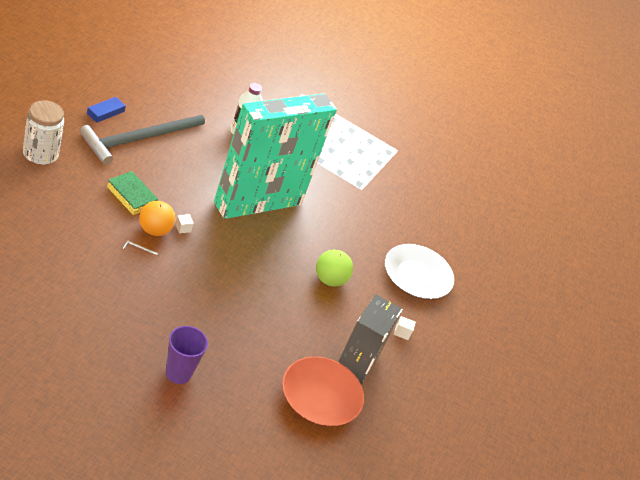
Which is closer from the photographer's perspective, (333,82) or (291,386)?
(291,386)

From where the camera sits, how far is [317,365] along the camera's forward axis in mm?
2240

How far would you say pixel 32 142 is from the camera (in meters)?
2.40

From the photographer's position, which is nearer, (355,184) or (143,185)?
(143,185)

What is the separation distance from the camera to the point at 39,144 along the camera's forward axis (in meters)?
2.40

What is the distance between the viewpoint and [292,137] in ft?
7.86

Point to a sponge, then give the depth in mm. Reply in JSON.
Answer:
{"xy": [131, 191], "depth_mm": 2435}

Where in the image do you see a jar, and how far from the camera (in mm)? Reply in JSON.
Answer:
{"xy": [43, 132], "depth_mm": 2378}

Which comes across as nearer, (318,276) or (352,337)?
(352,337)

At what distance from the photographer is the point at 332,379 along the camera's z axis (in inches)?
88.20

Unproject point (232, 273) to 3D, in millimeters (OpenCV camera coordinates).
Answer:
(-190, 73, 2382)

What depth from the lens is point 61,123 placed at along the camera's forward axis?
239.7 cm

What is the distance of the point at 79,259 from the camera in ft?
7.50

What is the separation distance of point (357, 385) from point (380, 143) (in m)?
0.84

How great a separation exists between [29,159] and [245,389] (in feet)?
2.41

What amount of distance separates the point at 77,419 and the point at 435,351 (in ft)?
2.61

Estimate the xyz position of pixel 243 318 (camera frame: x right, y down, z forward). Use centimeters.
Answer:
(-16.0, 16.4, 230.0)

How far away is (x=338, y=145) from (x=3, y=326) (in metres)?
1.03

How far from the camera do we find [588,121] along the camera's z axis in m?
3.21
